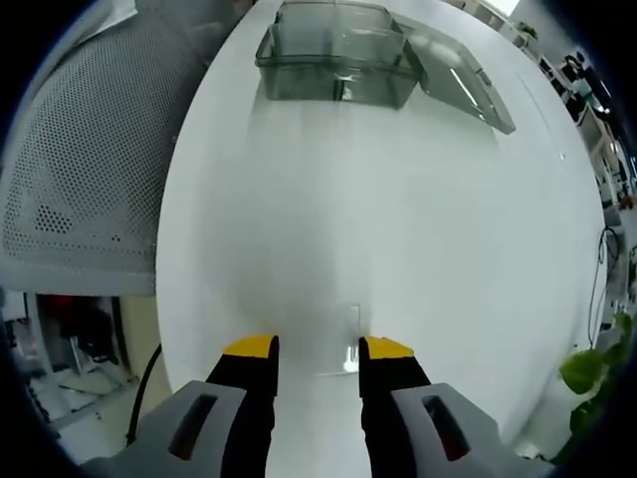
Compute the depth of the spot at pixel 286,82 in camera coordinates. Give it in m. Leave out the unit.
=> 0.113
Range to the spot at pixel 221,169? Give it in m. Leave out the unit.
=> 0.131
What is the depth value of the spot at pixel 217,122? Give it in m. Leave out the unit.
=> 0.136
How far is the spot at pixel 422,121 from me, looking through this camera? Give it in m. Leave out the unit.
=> 0.140
